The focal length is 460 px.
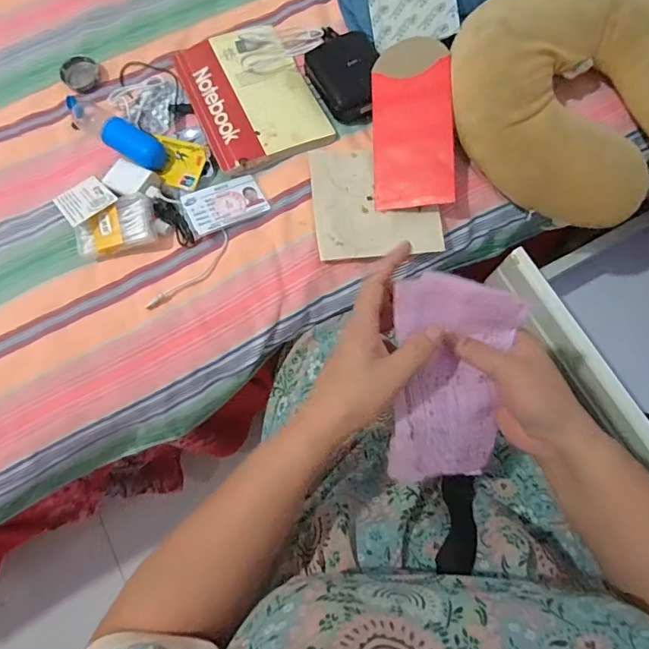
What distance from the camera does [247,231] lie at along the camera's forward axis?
1.625ft

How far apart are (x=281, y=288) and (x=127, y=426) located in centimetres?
22.4

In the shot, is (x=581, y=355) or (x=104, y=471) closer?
(x=581, y=355)

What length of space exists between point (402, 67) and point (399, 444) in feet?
1.336

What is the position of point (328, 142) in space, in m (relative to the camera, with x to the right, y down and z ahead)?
(0.004, -0.213, 0.519)

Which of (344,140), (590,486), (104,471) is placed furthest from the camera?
(104,471)

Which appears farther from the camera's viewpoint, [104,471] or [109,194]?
[104,471]

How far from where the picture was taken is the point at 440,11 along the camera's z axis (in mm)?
495

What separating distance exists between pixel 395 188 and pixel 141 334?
0.318 m

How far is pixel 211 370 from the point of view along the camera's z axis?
1.623ft

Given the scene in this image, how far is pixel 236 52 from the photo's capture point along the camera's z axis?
54.4 centimetres

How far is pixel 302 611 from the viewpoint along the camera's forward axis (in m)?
0.273

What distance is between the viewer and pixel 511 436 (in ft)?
1.228

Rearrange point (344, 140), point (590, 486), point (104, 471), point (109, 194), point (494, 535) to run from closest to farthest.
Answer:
point (590, 486)
point (494, 535)
point (109, 194)
point (344, 140)
point (104, 471)

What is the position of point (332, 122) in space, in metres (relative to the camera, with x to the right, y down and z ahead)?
(0.008, -0.242, 0.534)

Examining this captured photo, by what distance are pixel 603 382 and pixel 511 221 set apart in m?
0.200

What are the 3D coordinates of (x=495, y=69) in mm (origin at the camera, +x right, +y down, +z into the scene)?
(177, -267, 469)

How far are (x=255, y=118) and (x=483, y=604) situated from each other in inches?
19.61

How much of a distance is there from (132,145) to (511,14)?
1.413 ft

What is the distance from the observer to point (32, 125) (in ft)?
1.702

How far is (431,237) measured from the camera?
1.637ft

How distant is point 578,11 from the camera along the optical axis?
1.575ft
